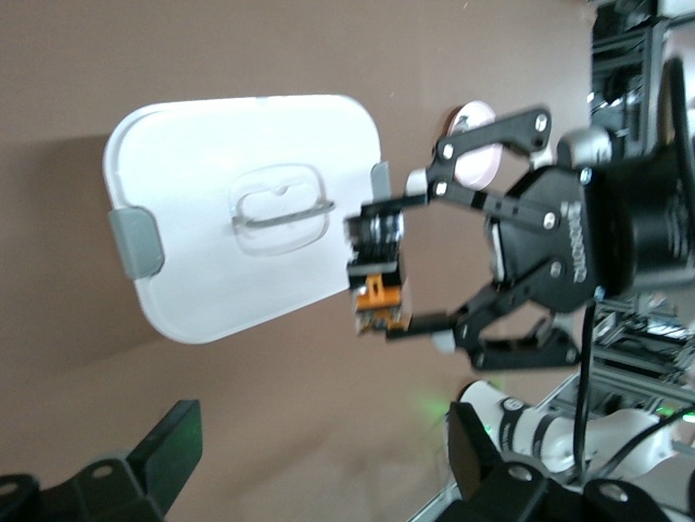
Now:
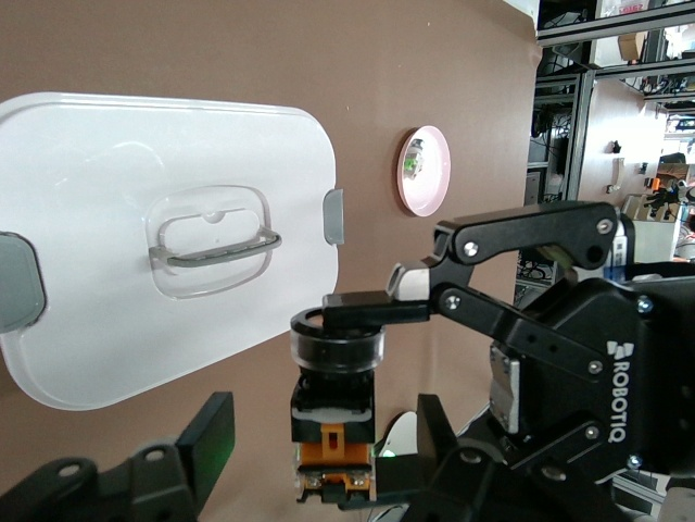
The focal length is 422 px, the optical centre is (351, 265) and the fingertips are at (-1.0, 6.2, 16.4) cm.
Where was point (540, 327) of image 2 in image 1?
[504, 198]
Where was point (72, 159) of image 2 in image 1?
[175, 150]
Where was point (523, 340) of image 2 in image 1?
[493, 207]
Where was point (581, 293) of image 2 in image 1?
[535, 174]
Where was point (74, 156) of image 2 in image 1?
[176, 148]
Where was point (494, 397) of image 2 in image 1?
[490, 265]
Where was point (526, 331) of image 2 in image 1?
[494, 201]
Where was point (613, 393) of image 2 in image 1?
[571, 245]
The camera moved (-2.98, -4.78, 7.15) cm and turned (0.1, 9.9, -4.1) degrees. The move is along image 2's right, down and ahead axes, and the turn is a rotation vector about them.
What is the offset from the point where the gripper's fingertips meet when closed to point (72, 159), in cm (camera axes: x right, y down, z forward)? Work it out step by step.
Same point in image 1: (175, 150)
Lens distortion: small
With the camera's turn undone = (175, 150) rotated by (-0.1, -9.9, 4.1) degrees = (92, 124)
Disparity in y = 124 - 159 = -35 px
Pixels from centre = 124 - 265 = -141 px
Depth = (focal length * move down - pixels from centre * move ahead) / disparity = (422 * (-4.78) - (-141) * 7.15) / (-35) = (-2017.16 - (-1008.15)) / (-35) = -1009.01 / (-35) = 28.8 cm
Right of the camera ~ -19.2 cm
Down from the camera ~ -7.4 cm
From the fingertips = (right, down, depth) - fingertips = (-19.2, -7.4, 28.8) - (-1.0, 6.2, 16.4) = (-18.2, -13.6, 12.4) cm
Between the fingers? no
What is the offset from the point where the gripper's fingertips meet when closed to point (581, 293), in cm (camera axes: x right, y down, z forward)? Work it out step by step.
Same point in image 1: (535, 174)
Lens distortion: small
With the camera's turn undone = (535, 174) rotated by (-0.1, -9.9, 4.1) degrees = (459, 190)
Disparity in x = 459 - 581 = -122 px
Pixels from centre = 459 - 351 = 108 px
Depth = (focal length * move right - pixels from centre * move ahead) / disparity = (422 * (-2.98) - 108 * 7.15) / (-122) = (-1257.56 - 772.2) / (-122) = -2029.76 / (-122) = 16.6 cm
Right of the camera = (x - centre x) * depth / focal length = (581 - 351) * 16.6 / 422 = 9.0 cm
Down from the camera = (y - centre y) * depth / focal length = (293 - 265) * 16.6 / 422 = 1.1 cm
From the fingertips = (right, down, depth) - fingertips = (9.0, 1.1, 16.6) - (-1.0, 6.2, 16.4) = (10.0, -5.1, 0.2) cm
Between the fingers? no
